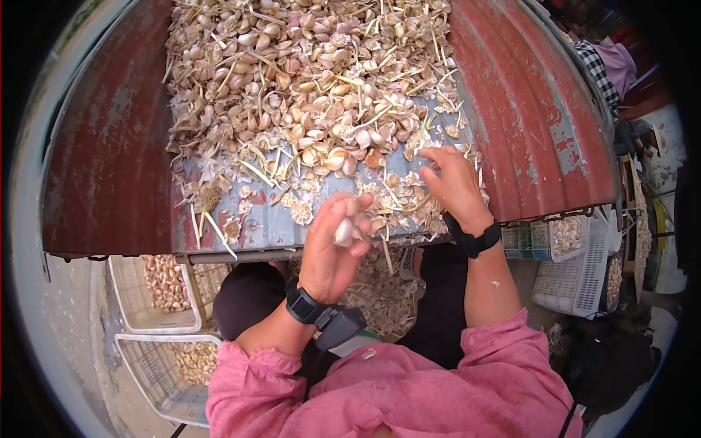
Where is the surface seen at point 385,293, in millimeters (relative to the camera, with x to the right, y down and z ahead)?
(118, 251, 720)

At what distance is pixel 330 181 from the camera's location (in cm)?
34.3

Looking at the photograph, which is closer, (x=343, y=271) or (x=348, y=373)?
(x=343, y=271)

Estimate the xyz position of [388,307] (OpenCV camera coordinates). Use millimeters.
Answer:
(130, 306, 725)

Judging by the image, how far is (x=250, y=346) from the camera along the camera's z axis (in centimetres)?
23.2

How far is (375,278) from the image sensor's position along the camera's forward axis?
0.70m

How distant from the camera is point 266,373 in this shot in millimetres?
222

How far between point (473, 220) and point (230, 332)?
0.36 metres

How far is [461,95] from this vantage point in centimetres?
37.8

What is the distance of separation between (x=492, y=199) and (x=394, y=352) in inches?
13.23

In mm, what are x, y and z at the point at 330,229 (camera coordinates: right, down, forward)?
(-20, 11, 232)

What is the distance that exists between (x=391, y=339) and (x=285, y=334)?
0.62 meters

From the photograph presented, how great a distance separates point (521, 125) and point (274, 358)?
1.567ft

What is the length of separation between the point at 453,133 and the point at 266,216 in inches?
14.35

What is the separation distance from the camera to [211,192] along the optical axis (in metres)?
0.30

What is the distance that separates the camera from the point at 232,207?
0.32m

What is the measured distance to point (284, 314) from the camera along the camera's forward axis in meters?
0.24

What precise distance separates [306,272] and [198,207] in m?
0.23

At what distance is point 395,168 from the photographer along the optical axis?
0.36m
